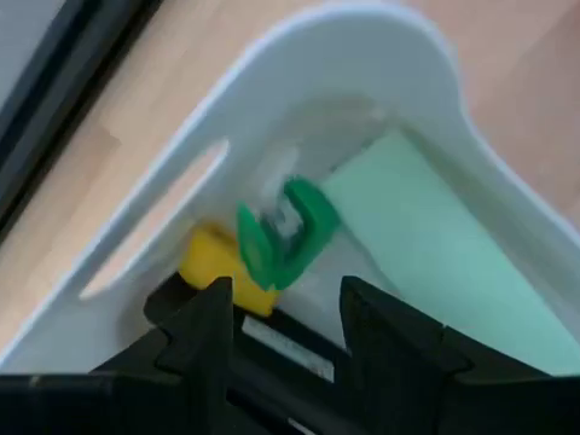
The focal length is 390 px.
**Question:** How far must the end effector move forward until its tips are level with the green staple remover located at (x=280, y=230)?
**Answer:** 2.4 centimeters.

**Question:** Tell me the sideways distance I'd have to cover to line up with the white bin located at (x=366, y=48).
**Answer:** Right: 1.4 centimeters.

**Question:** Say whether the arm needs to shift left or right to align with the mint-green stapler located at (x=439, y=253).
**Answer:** Right.

